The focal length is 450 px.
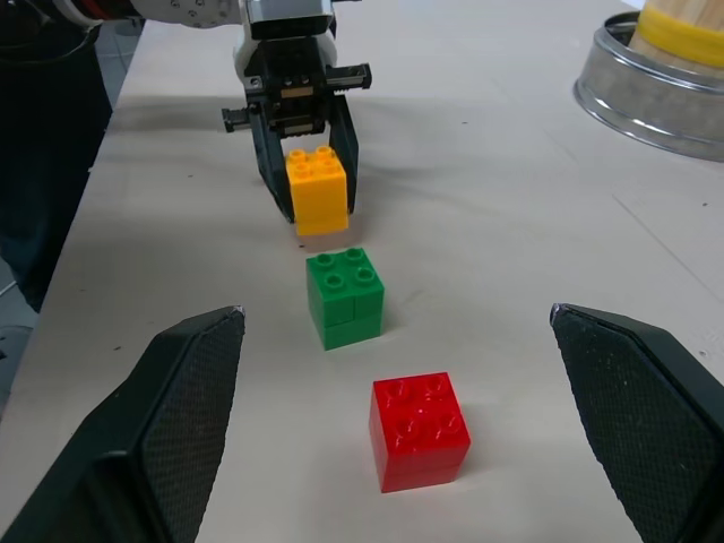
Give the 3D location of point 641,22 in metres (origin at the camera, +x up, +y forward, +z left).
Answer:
(0.193, 0.342, -0.222)

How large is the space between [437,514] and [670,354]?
4.21 inches

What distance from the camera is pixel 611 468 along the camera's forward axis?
0.081 m

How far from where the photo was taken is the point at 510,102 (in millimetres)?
373

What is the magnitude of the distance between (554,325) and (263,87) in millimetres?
184

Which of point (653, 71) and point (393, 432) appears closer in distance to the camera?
point (393, 432)

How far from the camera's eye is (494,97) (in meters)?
0.377

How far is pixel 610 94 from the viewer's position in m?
0.350

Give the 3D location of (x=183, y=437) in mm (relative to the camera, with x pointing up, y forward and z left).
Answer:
(-25, 66, 26)

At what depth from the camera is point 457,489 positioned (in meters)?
0.152

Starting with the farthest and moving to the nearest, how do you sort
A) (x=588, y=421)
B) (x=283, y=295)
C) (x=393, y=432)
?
1. (x=283, y=295)
2. (x=393, y=432)
3. (x=588, y=421)

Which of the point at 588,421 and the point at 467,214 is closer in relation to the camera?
the point at 588,421

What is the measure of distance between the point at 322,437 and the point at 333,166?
0.120 meters

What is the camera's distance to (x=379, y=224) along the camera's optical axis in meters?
0.253

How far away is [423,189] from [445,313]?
0.319 feet

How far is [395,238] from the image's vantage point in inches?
9.70

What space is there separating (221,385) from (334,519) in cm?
8.9

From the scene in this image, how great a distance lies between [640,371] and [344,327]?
0.433 feet

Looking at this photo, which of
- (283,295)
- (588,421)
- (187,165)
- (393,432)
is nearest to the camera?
(588,421)

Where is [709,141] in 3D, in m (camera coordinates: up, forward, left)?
(0.093, 0.317, -0.254)

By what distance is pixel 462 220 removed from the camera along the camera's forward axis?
0.855 ft

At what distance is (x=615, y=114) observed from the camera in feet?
1.143
